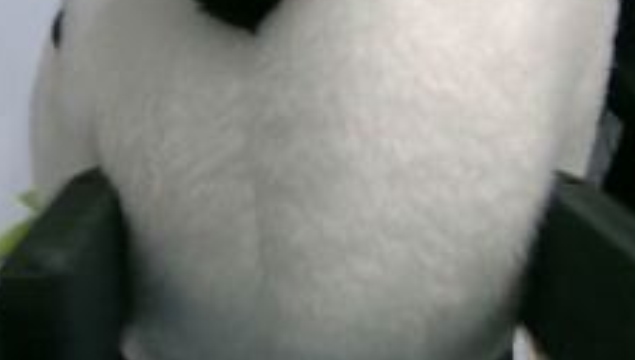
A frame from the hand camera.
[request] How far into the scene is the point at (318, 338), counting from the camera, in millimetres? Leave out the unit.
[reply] 95
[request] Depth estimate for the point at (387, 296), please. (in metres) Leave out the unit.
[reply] 0.081
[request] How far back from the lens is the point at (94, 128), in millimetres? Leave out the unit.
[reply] 92
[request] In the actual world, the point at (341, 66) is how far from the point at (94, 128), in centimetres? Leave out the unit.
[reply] 4.2
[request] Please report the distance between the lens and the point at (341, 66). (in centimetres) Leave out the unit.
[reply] 7.4
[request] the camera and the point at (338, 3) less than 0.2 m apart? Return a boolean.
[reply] True
